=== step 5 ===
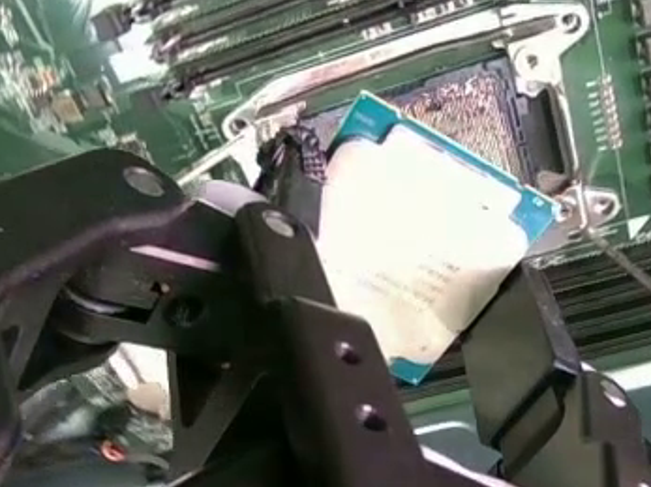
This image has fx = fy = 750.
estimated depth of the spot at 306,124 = 21.1 centimetres
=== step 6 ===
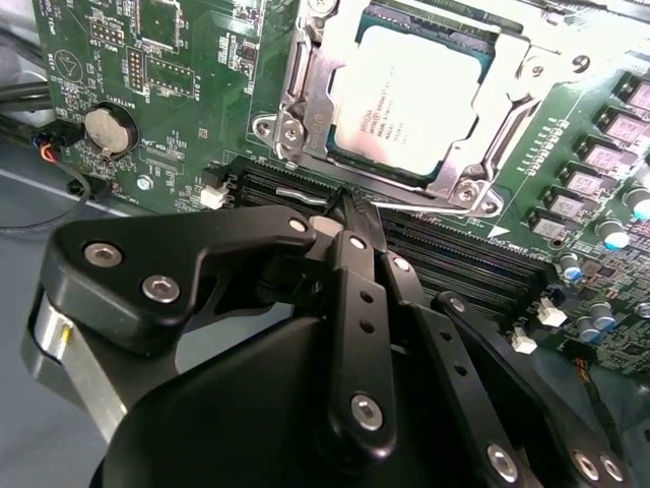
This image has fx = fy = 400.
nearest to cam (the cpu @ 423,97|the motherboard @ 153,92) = the cpu
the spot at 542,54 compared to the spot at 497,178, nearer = the spot at 542,54
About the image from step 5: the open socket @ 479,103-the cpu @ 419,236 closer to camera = the cpu
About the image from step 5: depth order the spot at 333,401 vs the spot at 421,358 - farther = the spot at 421,358
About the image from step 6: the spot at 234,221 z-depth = 10.2 centimetres
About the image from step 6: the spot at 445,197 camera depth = 15.4 centimetres
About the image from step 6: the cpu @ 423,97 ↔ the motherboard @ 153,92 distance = 10.7 centimetres
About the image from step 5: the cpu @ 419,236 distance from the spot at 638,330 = 12.7 centimetres
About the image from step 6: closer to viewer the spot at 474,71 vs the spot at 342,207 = the spot at 474,71
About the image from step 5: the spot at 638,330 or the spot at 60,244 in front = the spot at 60,244
